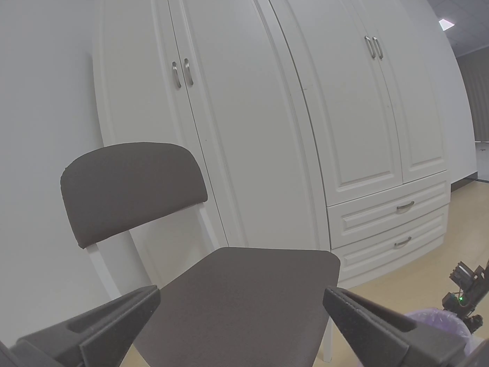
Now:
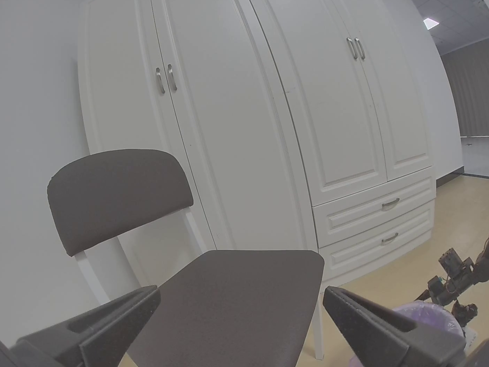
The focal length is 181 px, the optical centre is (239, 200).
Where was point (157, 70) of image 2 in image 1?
[173, 64]
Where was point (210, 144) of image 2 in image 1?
[226, 140]
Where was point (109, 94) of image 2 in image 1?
[125, 88]
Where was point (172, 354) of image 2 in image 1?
[183, 352]
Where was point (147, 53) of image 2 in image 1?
[163, 47]
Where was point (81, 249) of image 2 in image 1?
[93, 242]
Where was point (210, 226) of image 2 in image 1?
[223, 223]
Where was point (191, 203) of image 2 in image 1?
[205, 198]
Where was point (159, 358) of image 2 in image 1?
[169, 355]
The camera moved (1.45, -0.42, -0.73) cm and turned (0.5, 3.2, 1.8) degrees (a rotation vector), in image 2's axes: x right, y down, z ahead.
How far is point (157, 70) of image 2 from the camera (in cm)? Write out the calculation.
In image 1: (173, 64)
Lens distortion: too large to triangulate
Depth by eye: about 54.5 cm
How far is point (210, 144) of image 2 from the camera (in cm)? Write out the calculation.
In image 1: (226, 140)
Lens distortion: small
Without the rotation = (226, 140) rotated by (-0.5, -3.2, -1.8) degrees = (214, 142)
Parallax in x = 214 - 210 = 4 px, too small to triangulate
Depth by eye: about 61.4 cm
